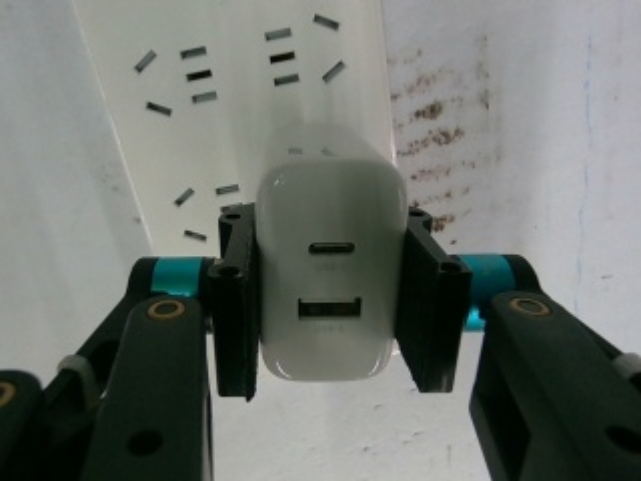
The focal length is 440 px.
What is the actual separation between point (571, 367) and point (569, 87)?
0.473 feet

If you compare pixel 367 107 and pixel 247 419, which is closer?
pixel 367 107

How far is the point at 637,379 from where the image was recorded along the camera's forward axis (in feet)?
0.227

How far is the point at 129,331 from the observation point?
0.065 m

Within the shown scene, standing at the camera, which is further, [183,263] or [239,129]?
[239,129]

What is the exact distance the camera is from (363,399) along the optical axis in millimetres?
214

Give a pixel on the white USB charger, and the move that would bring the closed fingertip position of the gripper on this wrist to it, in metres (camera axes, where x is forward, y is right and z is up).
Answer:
(331, 281), offset (-0.017, 0.005, -0.003)

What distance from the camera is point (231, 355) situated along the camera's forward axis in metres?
0.084

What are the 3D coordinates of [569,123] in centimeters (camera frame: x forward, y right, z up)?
(17.6, 9.5, 4.5)

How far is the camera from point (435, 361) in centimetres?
9.0

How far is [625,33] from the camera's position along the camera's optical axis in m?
0.167

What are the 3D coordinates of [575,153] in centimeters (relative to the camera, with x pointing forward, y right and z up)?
(18.1, 10.0, 3.4)

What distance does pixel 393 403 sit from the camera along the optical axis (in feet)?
0.712

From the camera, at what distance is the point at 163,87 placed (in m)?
0.125

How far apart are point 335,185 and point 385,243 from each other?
0.056ft

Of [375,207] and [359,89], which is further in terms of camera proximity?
[359,89]

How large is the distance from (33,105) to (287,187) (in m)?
0.120

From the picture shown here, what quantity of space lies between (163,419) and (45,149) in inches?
5.70
